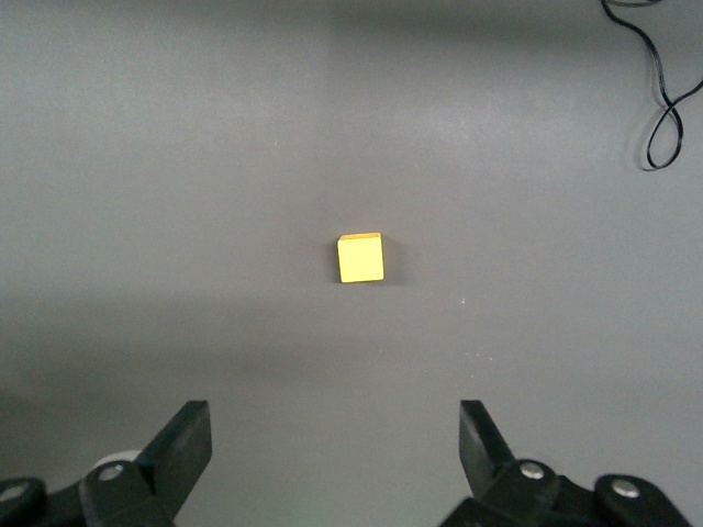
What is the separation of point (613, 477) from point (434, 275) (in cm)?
44.7

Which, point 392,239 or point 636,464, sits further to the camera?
point 636,464

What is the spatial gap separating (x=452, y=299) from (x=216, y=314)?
312mm

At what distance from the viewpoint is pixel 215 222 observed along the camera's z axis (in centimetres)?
54.6

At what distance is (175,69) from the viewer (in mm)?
513

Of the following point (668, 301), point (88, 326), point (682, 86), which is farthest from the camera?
point (88, 326)

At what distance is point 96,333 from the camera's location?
0.581 metres

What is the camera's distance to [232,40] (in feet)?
1.654

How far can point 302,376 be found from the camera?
580 millimetres

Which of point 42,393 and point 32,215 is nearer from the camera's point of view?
point 32,215

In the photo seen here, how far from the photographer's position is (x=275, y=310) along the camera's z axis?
564 mm

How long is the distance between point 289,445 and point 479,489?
525 millimetres

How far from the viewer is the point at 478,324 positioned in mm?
556

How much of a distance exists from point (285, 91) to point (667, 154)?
1.533 ft

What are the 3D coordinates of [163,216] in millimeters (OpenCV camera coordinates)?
(-247, -63, 547)

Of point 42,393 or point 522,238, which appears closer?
point 522,238

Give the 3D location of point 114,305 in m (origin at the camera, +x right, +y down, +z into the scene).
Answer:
(-0.325, 0.055, 0.573)

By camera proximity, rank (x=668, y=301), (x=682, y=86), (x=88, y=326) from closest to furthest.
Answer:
1. (x=682, y=86)
2. (x=668, y=301)
3. (x=88, y=326)

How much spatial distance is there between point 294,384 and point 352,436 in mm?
109

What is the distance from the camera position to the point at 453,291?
0.549m

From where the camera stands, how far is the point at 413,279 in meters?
0.549

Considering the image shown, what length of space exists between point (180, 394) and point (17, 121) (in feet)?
1.351

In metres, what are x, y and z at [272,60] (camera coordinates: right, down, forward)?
(-0.098, -0.245, 0.506)
